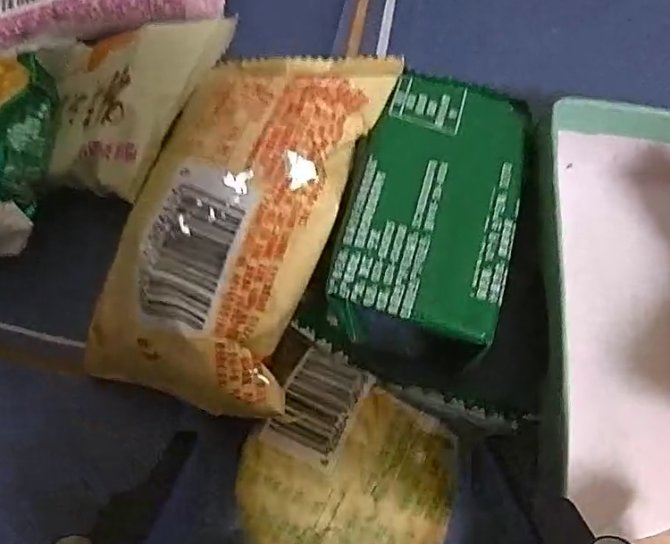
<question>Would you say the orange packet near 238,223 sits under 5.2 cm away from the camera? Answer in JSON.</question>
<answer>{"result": false}</answer>
